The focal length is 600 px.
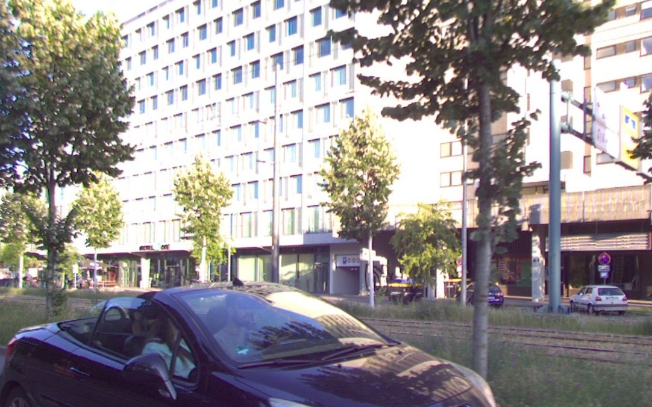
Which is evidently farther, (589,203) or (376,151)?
(589,203)

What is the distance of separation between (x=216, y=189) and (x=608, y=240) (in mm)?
23521

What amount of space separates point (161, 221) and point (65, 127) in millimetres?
57111

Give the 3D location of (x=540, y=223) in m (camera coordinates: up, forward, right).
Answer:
(-1.22, 36.93, 13.28)

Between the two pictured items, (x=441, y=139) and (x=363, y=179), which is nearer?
(x=363, y=179)

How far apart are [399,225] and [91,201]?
1760cm

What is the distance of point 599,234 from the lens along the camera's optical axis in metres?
36.0

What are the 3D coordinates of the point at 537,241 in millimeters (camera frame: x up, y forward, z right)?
(-2393, 38395, 13663)

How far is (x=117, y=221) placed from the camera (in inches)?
1373

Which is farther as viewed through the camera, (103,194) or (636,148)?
(103,194)

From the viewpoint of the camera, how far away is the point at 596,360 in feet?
28.3

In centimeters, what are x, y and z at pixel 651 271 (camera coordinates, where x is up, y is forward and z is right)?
(-435, 3862, 2137)

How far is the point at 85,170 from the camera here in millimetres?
13355

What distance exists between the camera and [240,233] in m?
58.3

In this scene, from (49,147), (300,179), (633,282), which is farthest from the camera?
(300,179)

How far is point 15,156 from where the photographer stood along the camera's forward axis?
12.1 metres

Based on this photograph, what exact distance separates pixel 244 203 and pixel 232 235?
3.29 m

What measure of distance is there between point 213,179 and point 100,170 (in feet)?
48.8

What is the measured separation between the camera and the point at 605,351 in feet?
34.0

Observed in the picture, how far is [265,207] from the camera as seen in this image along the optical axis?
5580 centimetres

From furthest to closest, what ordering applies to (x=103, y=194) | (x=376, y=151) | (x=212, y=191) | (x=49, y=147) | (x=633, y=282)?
(x=633, y=282), (x=103, y=194), (x=212, y=191), (x=376, y=151), (x=49, y=147)

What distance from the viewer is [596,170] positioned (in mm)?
47451

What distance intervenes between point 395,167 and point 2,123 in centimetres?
1248
